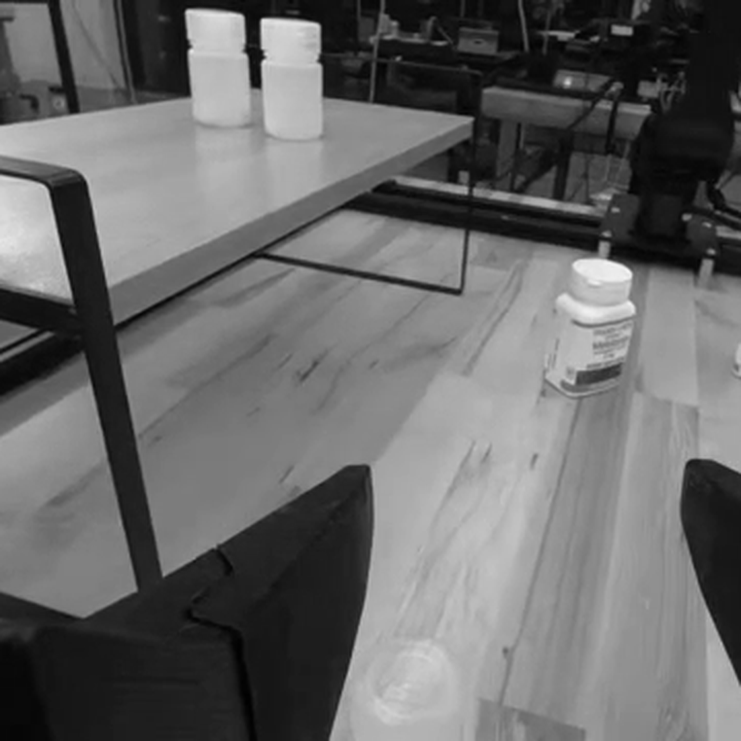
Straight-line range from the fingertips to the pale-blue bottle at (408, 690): 10.3 centimetres.
